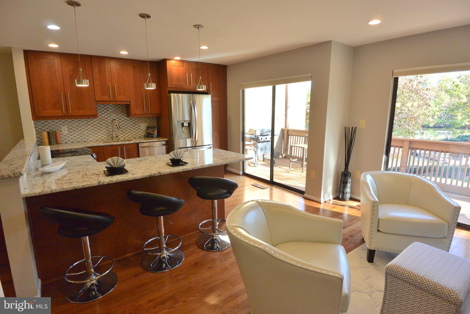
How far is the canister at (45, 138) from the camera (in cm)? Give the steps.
Endpoints: (44, 131), (46, 145)
Physical size ≈ 24.0 cm
Size in pixels = √((46 − 44)² + (145 − 131)²) = 14 px
Focal length ≈ 240 px
Distance from the camera = focal length × physical size / size in pixels = 240 × 24.0 / 14 = 411.4 cm
